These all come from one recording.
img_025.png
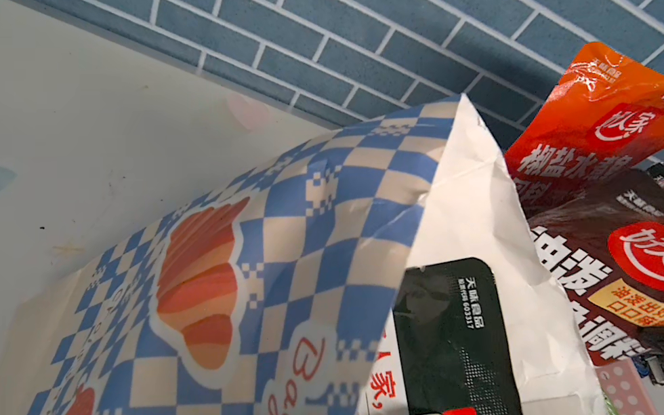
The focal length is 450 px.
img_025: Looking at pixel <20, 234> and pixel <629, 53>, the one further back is pixel <629, 53>.
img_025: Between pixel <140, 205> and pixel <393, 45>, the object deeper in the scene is pixel <393, 45>.
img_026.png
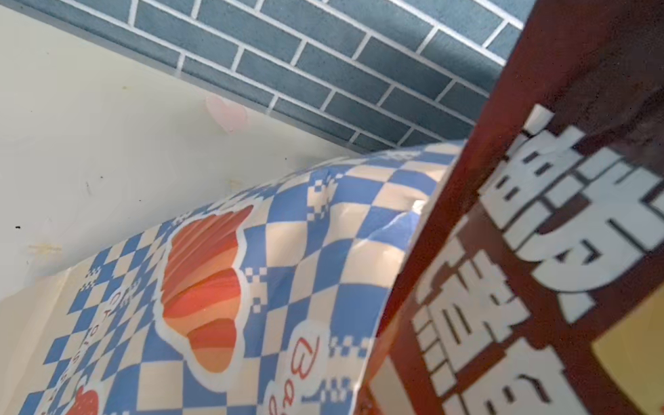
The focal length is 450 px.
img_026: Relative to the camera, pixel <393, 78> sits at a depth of 584 mm.
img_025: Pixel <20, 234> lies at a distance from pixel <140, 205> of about 99 mm.
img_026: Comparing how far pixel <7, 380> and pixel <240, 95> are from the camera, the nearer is pixel <7, 380>.
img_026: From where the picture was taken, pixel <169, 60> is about 555 mm away.
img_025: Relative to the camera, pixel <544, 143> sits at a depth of 394 mm.
